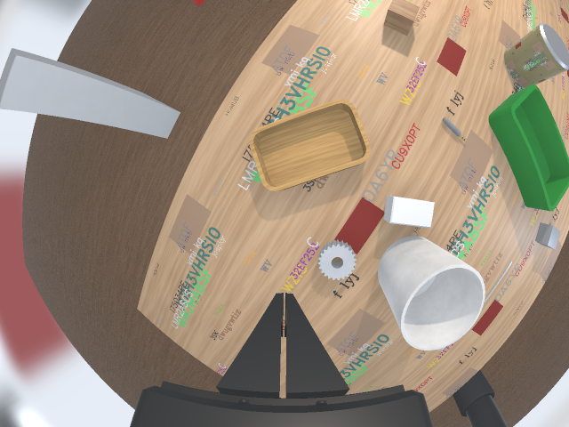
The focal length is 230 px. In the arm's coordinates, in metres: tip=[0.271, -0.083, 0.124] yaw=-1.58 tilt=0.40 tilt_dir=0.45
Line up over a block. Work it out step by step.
Block: at (409, 212)
Where the gripper would land: (305, 245)
Gap right in the image ≈ 0.117 m
Gap up in the image ≈ 0.051 m
Image right, in the arm's axes = (cos(yaw), sin(yaw)) = (cos(-1.58), sin(-1.58)) = (-0.009, -1.000)
Image up, in the arm's axes = (-sin(yaw), cos(yaw)) = (1.000, -0.009)
Move = gap right × image right + gap up × image up = 0.117 × (-0.009, -1.000) + 0.051 × (1.000, -0.009) = (0.050, -0.117) m
Target = tip + move = (0.271, -0.083) + (0.050, -0.117) = (0.321, -0.200) m
Length of the move = √(0.050² + (-0.117)²) = 0.127 m
Lined up already (within 0.02 m)? 0.127 ≥ 0.02, so no
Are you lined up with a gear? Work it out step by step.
Gear: at (339, 266)
Where the gripper would land: (305, 245)
Gap right in the image ≈ 0.042 m
Gap up in the image ≈ -0.019 m
Image right, in the arm's axes = (cos(yaw), sin(yaw)) = (cos(-1.58), sin(-1.58)) = (-0.009, -1.000)
Image up, in the arm's axes = (-sin(yaw), cos(yaw)) = (1.000, -0.009)
Move = gap right × image right + gap up × image up = 0.042 × (-0.009, -1.000) + (-0.019) × (1.000, -0.009) = (-0.019, -0.042) m
Target = tip + move = (0.271, -0.083) + (-0.019, -0.042) = (0.252, -0.125) m
Length of the move = √((-0.019)² + (-0.042)²) = 0.046 m
Lined up (within 0.02 m)? 0.046 ≥ 0.02, so no
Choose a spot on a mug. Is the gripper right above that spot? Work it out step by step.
Mug: at (436, 299)
Where the gripper would land: (305, 245)
Gap right in the image ≈ 0.171 m
Gap up in the image ≈ -0.053 m
Image right, in the arm's axes = (cos(yaw), sin(yaw)) = (cos(-1.58), sin(-1.58)) = (-0.009, -1.000)
Image up, in the arm's axes = (-sin(yaw), cos(yaw)) = (1.000, -0.009)
Move = gap right × image right + gap up × image up = 0.171 × (-0.009, -1.000) + (-0.053) × (1.000, -0.009) = (-0.055, -0.171) m
Target = tip + move = (0.271, -0.083) + (-0.055, -0.171) = (0.216, -0.254) m
Length of the move = √((-0.055)² + (-0.171)²) = 0.180 m
Lined up (within 0.02 m)? 0.180 ≥ 0.02, so no
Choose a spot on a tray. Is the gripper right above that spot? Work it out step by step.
Tray: at (309, 145)
Where the gripper would land: (305, 245)
Gap right in the image ≈ 0.002 m
Gap up in the image ≈ 0.124 m
Image right, in the arm's axes = (cos(yaw), sin(yaw)) = (cos(-1.58), sin(-1.58)) = (-0.009, -1.000)
Image up, in the arm's axes = (-sin(yaw), cos(yaw)) = (1.000, -0.009)
Move = gap right × image right + gap up × image up = 0.002 × (-0.009, -1.000) + 0.124 × (1.000, -0.009) = (0.124, -0.003) m
Target = tip + move = (0.271, -0.083) + (0.124, -0.003) = (0.395, -0.086) m
Length of the move = √(0.124² + (-0.003)²) = 0.124 m
Lined up (within 0.02 m)? 0.124 ≥ 0.02, so no
